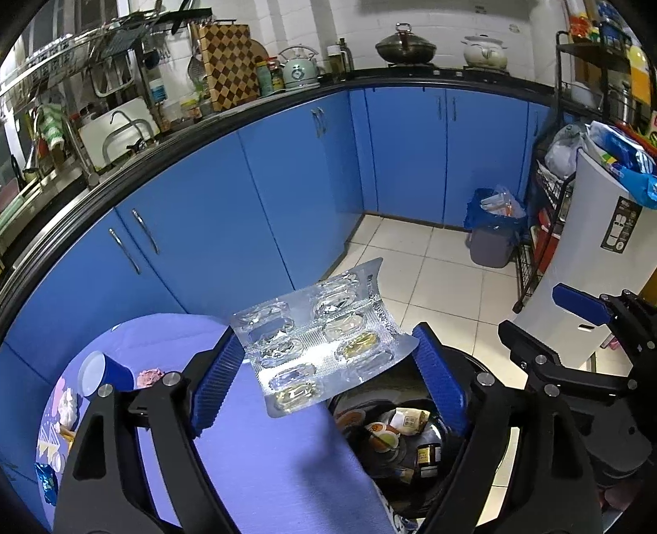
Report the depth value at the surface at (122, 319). 0.395 metres
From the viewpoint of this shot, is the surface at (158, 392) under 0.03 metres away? no
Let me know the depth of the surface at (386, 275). 1.126 metres
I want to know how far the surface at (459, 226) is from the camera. 1.247 metres
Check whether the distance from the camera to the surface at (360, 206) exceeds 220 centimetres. no
